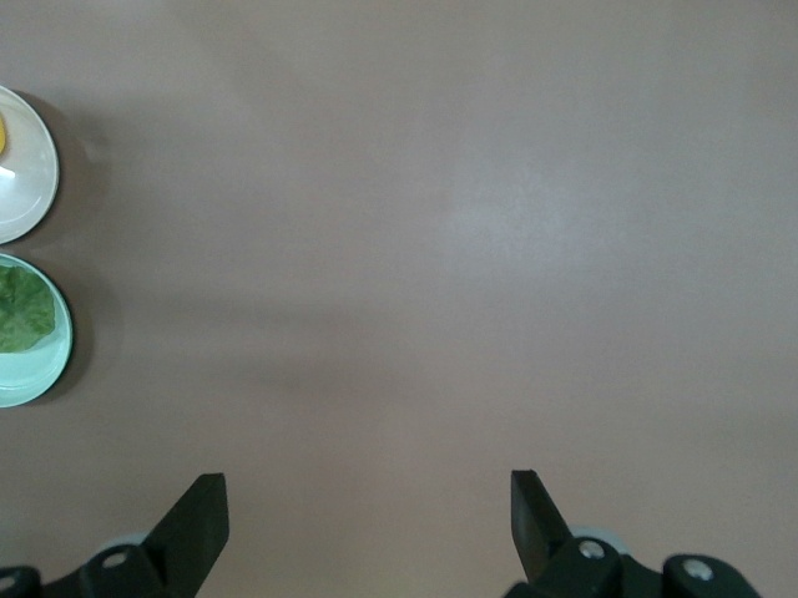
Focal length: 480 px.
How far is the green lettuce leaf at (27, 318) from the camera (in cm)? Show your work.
True size ≈ 10.0 cm
Edges: (27, 270), (27, 348)
Apparent size = 348 - 270 = 78 px
Distance = focal length × true size / apparent size = 480 × 10.0 / 78 = 61.5 cm
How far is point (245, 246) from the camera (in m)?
0.612
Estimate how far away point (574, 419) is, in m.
0.626
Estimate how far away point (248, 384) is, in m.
0.629
